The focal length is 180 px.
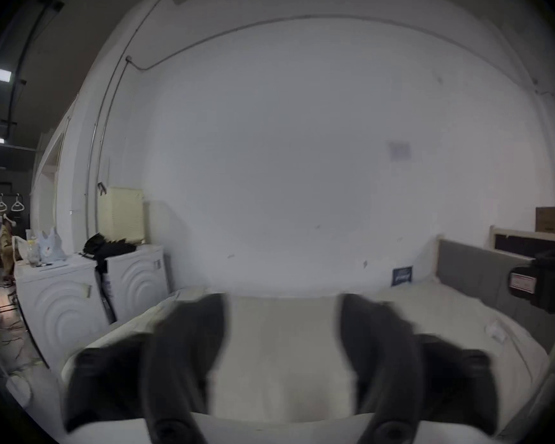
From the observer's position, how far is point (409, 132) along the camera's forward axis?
3.453ft

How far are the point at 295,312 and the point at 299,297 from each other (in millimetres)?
223

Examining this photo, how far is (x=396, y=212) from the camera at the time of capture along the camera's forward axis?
3.669ft

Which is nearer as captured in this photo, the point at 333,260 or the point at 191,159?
the point at 333,260

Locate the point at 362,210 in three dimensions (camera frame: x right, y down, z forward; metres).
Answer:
(0.592, -0.075, 1.174)

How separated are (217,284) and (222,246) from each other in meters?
0.333

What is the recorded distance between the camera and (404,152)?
1079mm

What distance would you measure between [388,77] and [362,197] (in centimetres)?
113.5

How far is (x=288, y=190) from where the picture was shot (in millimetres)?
1279

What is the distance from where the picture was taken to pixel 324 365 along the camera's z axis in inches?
21.51

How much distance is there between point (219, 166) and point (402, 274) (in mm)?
1659

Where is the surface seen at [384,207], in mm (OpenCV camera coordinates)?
(751, -97, 1138)

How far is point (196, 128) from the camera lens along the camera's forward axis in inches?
56.58

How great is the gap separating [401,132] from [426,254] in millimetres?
945

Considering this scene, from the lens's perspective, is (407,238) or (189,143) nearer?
(407,238)

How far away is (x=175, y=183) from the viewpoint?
1.498 meters

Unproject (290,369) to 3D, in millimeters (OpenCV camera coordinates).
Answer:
(48, 559, 544)

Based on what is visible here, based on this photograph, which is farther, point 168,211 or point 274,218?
point 168,211

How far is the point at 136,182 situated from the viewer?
1.632 metres

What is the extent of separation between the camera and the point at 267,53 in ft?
4.163

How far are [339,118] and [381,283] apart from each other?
1.268 metres
